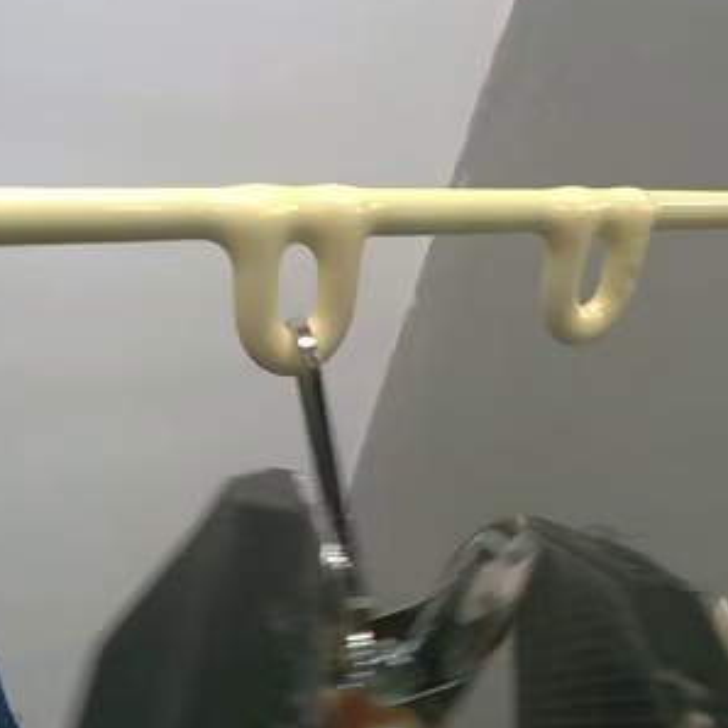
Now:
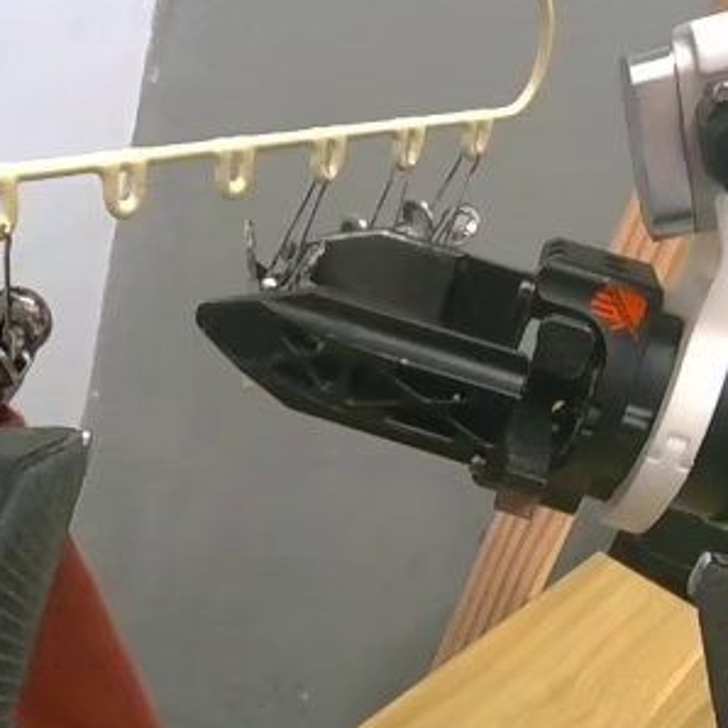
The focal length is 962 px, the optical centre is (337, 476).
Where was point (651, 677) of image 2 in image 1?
out of view
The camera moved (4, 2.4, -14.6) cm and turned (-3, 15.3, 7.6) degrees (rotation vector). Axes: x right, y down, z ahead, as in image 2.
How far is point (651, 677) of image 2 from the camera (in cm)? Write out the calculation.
Same point in image 1: out of view, so can't triangulate
Estimated depth ≈ 58.4 cm
